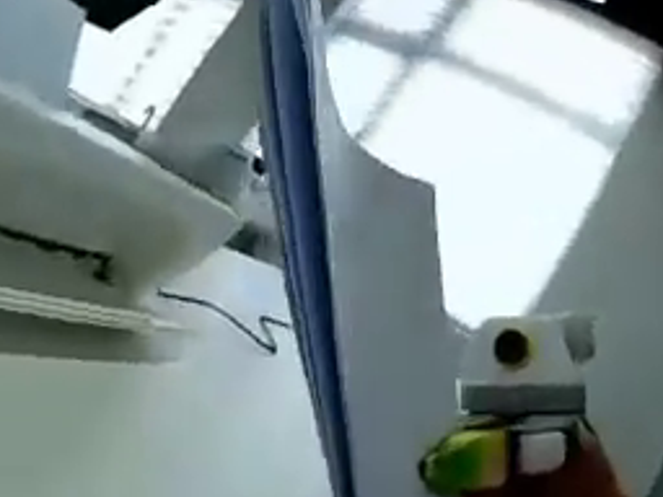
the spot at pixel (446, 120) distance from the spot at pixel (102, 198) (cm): 245
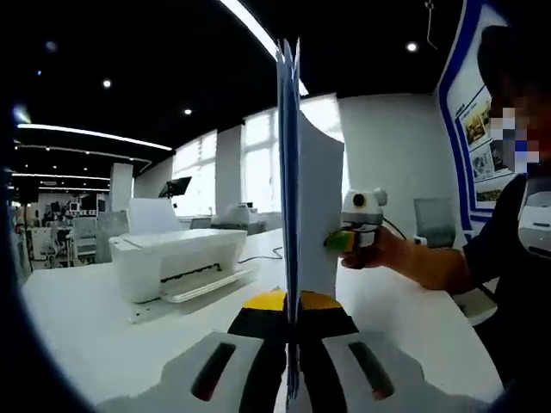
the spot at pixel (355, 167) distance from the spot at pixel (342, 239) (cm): 233
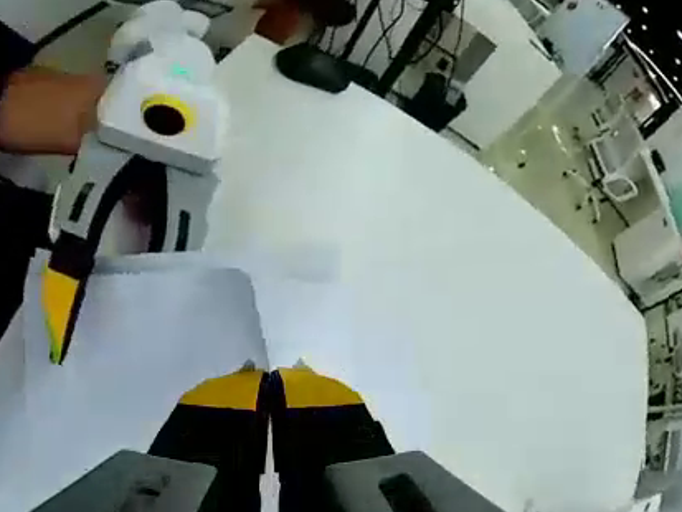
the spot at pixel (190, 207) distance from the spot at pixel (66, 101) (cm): 21
